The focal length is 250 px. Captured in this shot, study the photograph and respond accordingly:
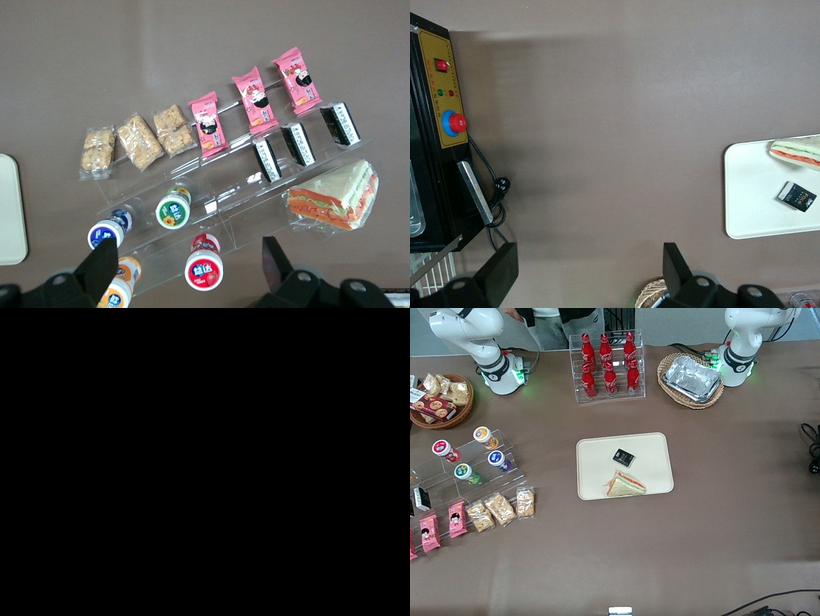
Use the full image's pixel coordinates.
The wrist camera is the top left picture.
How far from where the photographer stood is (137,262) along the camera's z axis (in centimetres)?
43.0

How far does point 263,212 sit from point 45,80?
0.589 meters

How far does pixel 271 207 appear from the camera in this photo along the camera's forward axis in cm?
57.7

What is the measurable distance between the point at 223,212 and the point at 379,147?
38.7 centimetres

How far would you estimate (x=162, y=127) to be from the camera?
1.728ft

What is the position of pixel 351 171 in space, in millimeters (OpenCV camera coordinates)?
(219, 26, 375)

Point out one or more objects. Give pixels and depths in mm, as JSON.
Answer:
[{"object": "green gum", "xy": [174, 210], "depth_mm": 410}]

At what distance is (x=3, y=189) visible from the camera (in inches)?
22.89

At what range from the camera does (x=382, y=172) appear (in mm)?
561

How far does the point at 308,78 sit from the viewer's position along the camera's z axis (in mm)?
483

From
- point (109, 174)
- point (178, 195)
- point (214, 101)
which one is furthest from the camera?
point (109, 174)

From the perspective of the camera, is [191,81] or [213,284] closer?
[213,284]

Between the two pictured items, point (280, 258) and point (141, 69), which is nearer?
point (280, 258)

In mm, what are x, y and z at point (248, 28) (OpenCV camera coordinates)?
(89, -277, 539)

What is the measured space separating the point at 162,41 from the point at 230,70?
0.162 metres

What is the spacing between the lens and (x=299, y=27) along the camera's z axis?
536 mm

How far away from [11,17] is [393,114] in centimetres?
88.0

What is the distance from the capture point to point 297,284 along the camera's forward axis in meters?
0.092
